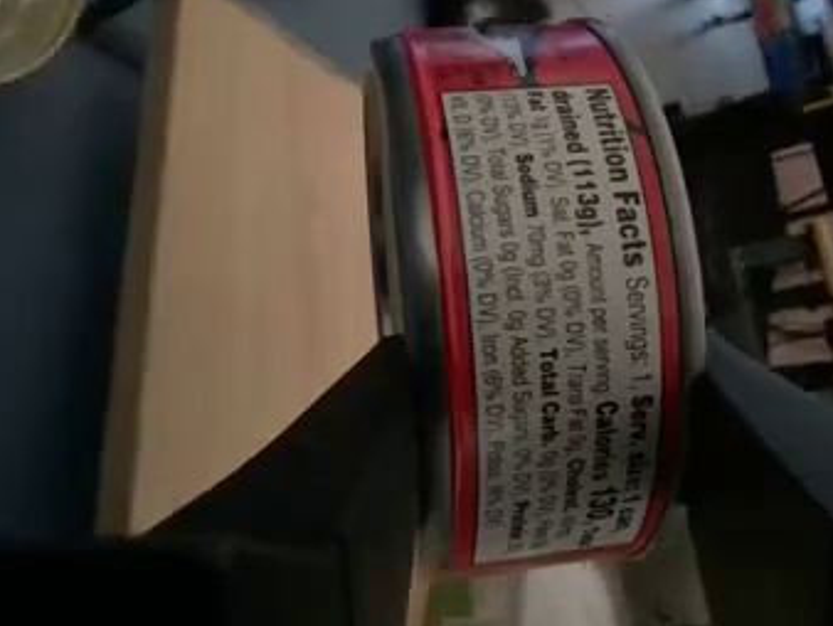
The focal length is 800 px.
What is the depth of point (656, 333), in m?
0.091
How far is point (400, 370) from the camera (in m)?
0.088
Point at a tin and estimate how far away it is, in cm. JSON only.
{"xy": [533, 227], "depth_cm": 9.1}
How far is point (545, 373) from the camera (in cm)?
9.0
